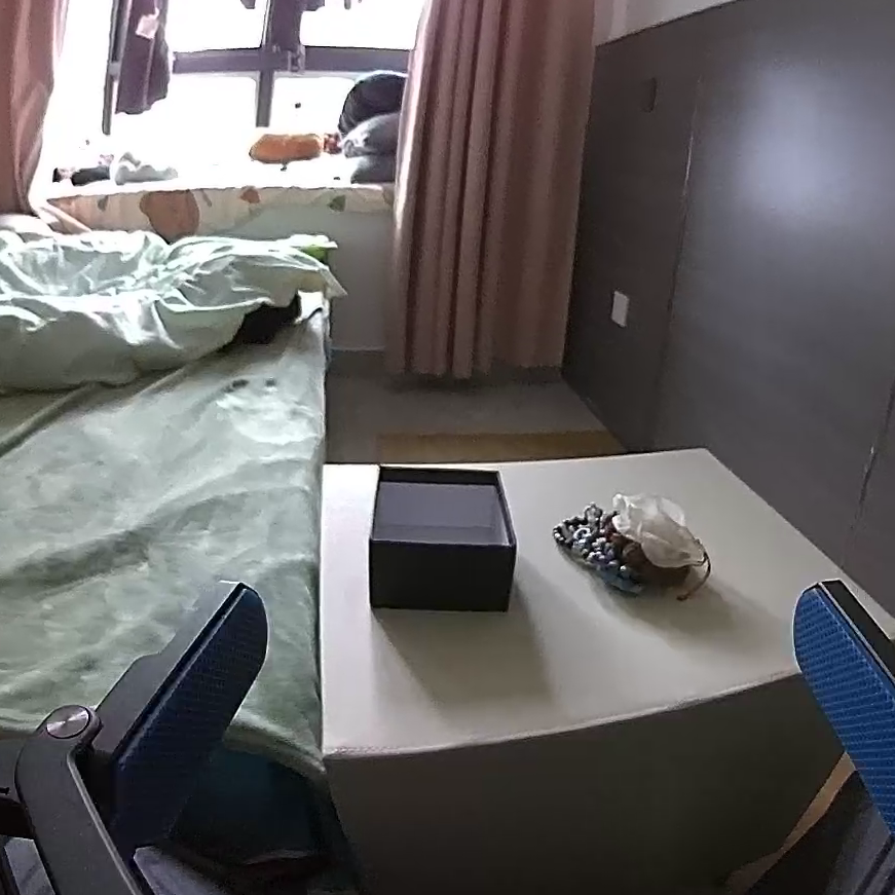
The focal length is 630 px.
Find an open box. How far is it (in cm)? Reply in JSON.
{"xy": [442, 552], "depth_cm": 41.8}
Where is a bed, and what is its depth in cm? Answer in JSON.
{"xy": [8, 509], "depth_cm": 43.8}
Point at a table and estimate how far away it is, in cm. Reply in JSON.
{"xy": [604, 673], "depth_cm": 38.6}
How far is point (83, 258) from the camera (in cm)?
111.1
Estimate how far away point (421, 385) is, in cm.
206.7
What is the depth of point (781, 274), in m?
1.083
